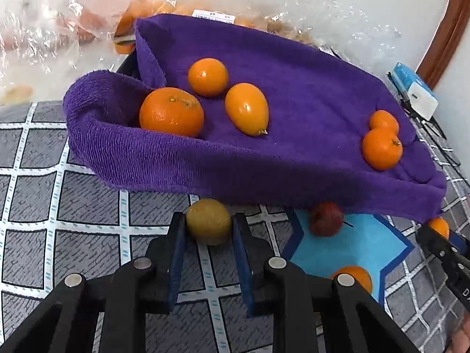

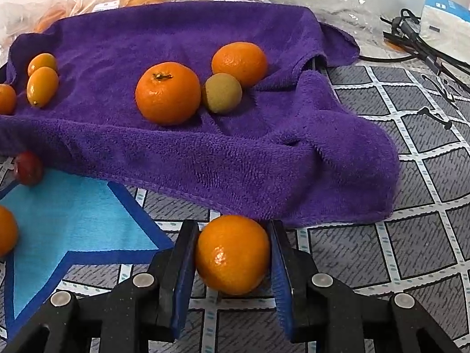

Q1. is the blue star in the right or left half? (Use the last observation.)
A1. left

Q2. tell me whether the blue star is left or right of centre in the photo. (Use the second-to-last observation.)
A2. right

